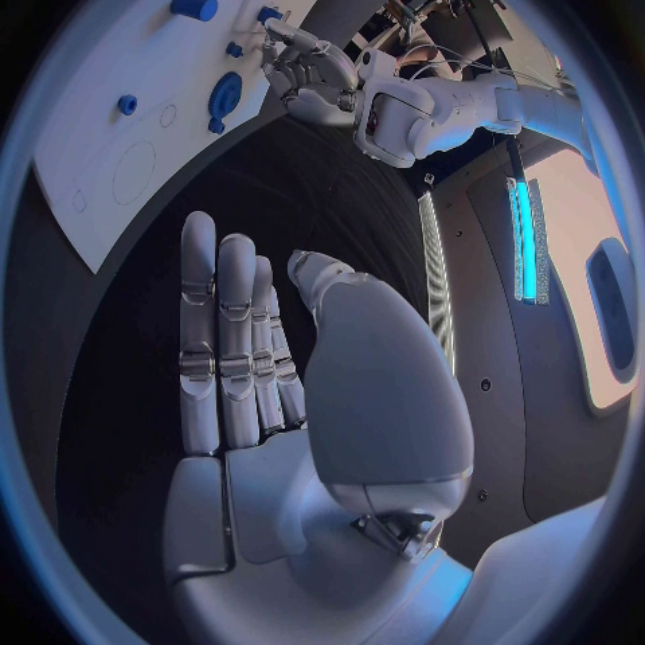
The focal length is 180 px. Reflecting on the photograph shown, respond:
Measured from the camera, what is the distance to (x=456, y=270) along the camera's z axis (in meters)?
1.431

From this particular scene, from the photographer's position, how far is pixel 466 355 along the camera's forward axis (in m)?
1.105

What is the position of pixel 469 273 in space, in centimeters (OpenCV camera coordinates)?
(138.8, -35.3, 128.9)

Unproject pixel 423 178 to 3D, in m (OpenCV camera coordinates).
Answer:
(1.612, -1.742, 2.140)

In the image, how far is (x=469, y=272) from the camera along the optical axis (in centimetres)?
129.0

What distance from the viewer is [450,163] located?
1.729m

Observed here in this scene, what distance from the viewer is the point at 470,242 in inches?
53.15

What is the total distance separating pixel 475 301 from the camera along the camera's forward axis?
3.838 feet

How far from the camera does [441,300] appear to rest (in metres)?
1.395

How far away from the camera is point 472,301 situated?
3.913ft

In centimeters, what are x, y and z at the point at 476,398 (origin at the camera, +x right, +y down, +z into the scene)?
(110.7, 42.8, 93.3)

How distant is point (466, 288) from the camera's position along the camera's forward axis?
4.183ft
